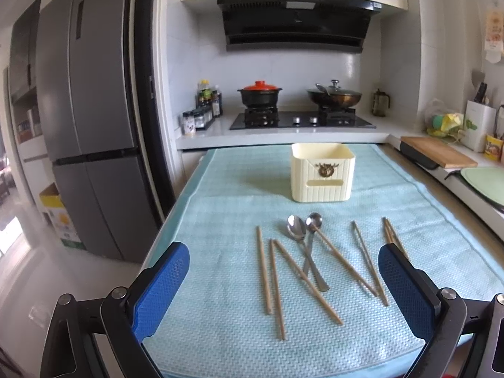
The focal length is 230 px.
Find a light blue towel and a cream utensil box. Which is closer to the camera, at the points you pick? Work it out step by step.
Light blue towel: pixel (215, 345), depth ~ 25.5 cm
Cream utensil box: pixel (321, 168), depth ~ 55.4 cm
Comparison: 25.5 < 55.4
Closer to the camera: light blue towel
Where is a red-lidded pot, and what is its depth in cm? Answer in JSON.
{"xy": [258, 95], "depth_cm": 112.9}
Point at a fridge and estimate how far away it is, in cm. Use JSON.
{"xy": [96, 201], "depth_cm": 100.6}
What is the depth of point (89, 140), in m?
0.852
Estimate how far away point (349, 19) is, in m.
1.068
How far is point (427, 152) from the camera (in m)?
0.730
